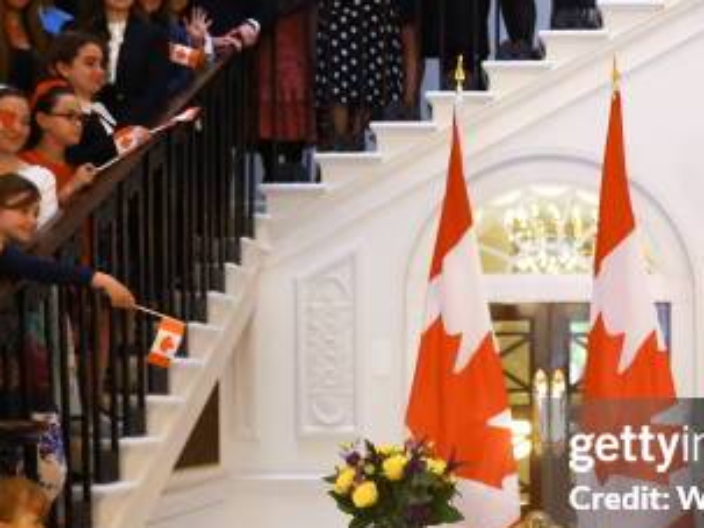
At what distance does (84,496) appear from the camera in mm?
4484

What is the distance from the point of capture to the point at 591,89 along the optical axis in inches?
264

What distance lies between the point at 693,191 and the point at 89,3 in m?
2.92

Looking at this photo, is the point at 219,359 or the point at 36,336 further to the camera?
the point at 219,359

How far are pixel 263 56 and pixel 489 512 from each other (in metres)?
2.53

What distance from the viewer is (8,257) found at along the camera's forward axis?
4016 mm

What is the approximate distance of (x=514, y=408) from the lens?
7.04 meters

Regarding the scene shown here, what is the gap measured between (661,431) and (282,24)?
2592mm

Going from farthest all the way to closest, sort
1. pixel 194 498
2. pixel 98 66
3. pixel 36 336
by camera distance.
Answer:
pixel 194 498 → pixel 98 66 → pixel 36 336

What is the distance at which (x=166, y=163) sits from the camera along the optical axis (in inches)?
216

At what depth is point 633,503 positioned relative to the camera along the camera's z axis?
5753 millimetres

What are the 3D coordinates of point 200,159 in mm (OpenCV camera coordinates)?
(-632, -437, 5966)

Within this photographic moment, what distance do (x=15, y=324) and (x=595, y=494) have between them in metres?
2.89

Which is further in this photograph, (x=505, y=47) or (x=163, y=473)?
(x=505, y=47)

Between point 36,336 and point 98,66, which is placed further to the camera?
point 98,66

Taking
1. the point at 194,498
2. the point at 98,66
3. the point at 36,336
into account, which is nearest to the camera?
the point at 36,336

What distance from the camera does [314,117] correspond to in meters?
6.81

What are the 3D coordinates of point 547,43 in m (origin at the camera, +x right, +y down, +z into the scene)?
(0.92, -1.04, 6.68)

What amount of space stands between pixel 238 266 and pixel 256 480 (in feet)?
3.64

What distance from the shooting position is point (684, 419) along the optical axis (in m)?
6.43

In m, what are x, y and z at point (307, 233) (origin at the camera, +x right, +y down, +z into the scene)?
(-0.21, -0.15, 6.87)

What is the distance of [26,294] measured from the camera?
13.4ft

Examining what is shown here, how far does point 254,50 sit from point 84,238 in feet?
7.11
